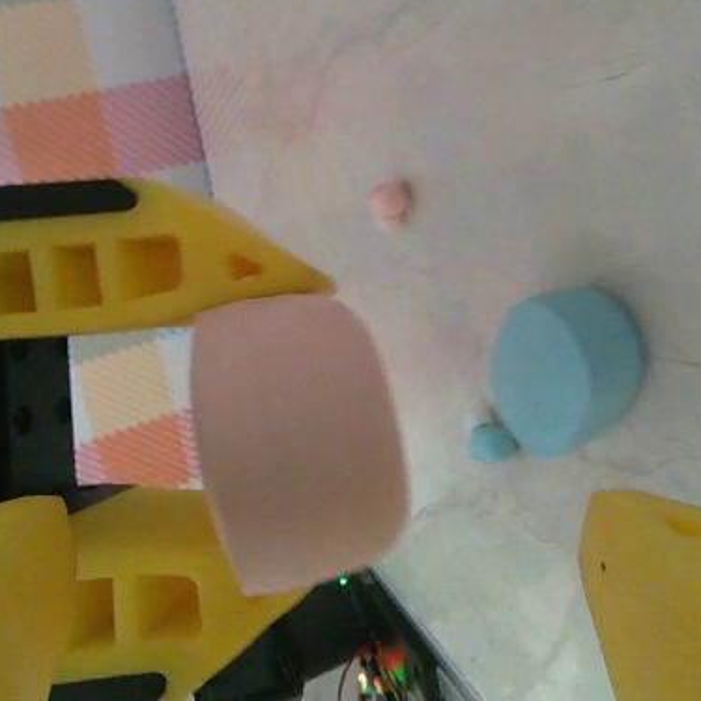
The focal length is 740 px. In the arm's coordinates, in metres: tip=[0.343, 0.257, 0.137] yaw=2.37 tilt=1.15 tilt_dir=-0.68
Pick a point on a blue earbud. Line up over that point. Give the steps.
Blue earbud: pixel (492, 440)
Going straight down, the gripper lands at: (324, 531)
Offset right in the image ≈ -0.110 m (measured in the arm's xy plane; from this camera angle, the point appears right of the landing spot)
Offset up in the image ≈ -0.136 m (measured in the arm's xy plane; from this camera angle, the point appears above the landing spot)
Image right, in the arm's axes = (cos(yaw), sin(yaw)) = (cos(2.37), sin(2.37)) = (-0.717, 0.697)
Image up, in the arm's axes = (-sin(yaw), cos(yaw)) = (-0.697, -0.717)
Move = offset right × image right + offset up × image up = -0.110 × (-0.717, 0.697) + (-0.136) × (-0.697, -0.717) = (0.174, 0.021) m
Goal = tip + move = (0.343, 0.257) + (0.174, 0.021) = (0.517, 0.278) m
Distance to move = √(0.174² + 0.021²) = 0.175 m
Lined up already (within 0.02 m)? 0.175 ≥ 0.02, so no
